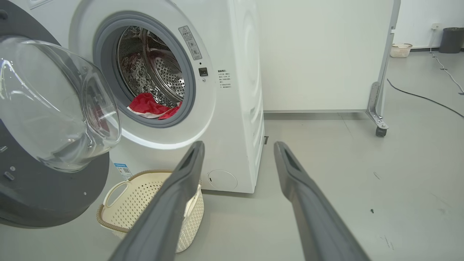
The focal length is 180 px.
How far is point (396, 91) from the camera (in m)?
1.183
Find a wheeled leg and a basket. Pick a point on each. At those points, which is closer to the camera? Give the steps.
Wheeled leg: at (382, 127), depth ≈ 78.3 cm
Basket: at (118, 214), depth ≈ 52.5 cm
Compare the depths: 52.5 < 78.3
Closer: basket
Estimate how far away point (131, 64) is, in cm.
63.7
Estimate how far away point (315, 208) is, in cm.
6.6
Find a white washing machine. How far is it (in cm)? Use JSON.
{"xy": [203, 31], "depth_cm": 36.7}
